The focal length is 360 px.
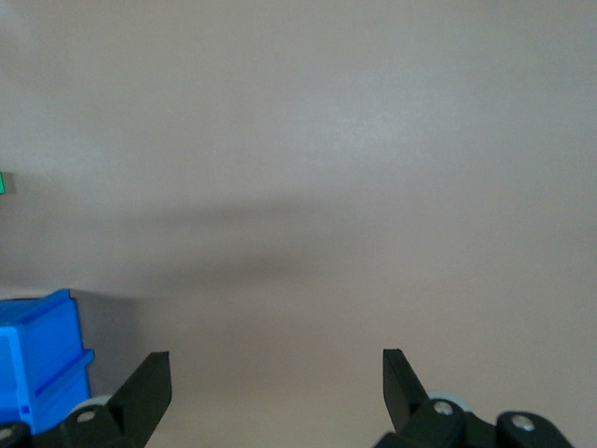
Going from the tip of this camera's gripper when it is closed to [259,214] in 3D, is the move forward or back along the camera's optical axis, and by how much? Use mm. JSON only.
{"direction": "forward", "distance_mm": 432}

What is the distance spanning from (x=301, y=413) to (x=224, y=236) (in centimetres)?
35.5

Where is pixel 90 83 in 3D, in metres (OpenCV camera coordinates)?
(-0.335, -0.226, 0.570)

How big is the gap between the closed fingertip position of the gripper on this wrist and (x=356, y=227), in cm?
44.5

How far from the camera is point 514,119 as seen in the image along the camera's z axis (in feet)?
1.809

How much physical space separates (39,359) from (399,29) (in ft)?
2.402

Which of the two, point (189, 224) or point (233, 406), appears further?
point (233, 406)

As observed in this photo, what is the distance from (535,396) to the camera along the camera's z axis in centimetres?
63.3

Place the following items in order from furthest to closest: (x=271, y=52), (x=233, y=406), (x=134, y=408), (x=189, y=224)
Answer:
1. (x=233, y=406)
2. (x=189, y=224)
3. (x=271, y=52)
4. (x=134, y=408)

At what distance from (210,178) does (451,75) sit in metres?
0.409

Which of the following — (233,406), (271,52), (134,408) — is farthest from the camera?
(233,406)

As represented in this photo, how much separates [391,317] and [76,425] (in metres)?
0.572

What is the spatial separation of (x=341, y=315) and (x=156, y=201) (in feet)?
1.207

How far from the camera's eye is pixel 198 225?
23.79 inches

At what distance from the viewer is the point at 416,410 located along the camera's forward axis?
111 millimetres

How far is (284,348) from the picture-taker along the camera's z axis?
0.638 metres

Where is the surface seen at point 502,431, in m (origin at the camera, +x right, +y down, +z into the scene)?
(0.054, 0.055, 0.095)

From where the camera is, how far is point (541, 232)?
1.907ft

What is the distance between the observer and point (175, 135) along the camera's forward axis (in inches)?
22.79

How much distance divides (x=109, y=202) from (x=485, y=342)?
68.5cm

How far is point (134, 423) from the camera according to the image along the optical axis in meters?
0.118

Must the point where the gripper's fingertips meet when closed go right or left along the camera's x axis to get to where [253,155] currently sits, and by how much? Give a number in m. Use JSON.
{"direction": "left", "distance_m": 0.065}

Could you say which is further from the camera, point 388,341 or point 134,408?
point 388,341

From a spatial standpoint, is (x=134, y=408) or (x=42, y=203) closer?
(x=134, y=408)

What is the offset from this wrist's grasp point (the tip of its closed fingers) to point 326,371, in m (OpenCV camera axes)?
(0.057, 0.201, 0.478)

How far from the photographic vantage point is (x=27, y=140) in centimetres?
59.1

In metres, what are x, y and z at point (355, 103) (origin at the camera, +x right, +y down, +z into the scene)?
(0.085, -0.189, 0.557)
